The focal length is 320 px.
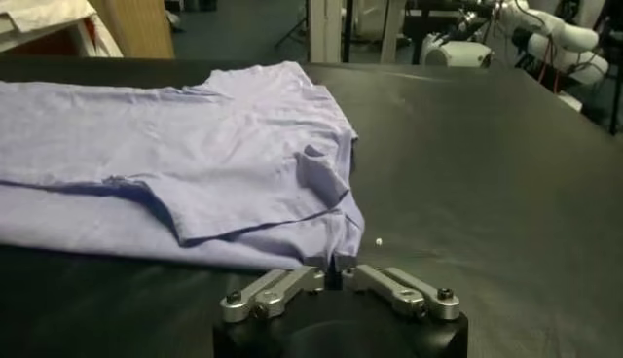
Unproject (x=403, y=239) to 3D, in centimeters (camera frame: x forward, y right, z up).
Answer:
(26.7, 7.5, -4.6)

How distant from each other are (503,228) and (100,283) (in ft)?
1.066

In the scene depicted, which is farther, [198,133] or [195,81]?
[195,81]

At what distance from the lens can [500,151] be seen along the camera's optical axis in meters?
0.370

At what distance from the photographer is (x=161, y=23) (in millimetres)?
2323

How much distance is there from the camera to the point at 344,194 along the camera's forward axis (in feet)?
0.906

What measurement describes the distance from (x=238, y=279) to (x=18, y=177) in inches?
9.43

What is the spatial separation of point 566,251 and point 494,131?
0.628 feet

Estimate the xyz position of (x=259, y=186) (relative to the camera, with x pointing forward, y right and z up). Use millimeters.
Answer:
(296, -50, -1)

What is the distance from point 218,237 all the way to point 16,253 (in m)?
0.155

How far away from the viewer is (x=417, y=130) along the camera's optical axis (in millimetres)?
402

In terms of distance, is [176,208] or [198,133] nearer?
[176,208]

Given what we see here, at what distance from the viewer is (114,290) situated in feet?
0.736

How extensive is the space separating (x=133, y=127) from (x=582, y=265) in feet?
1.549

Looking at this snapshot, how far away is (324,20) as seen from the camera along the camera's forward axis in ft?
3.828

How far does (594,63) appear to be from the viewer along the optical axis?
1.615 meters

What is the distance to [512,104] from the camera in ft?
1.523

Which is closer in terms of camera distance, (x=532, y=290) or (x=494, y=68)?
(x=532, y=290)

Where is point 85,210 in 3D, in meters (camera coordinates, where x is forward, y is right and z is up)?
(0.272, -0.196, -0.022)

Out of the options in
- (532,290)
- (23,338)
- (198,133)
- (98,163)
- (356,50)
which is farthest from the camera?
(356,50)

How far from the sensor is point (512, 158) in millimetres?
360

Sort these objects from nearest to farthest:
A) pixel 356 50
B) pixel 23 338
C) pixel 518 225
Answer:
1. pixel 23 338
2. pixel 518 225
3. pixel 356 50

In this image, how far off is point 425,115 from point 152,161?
34.3 centimetres
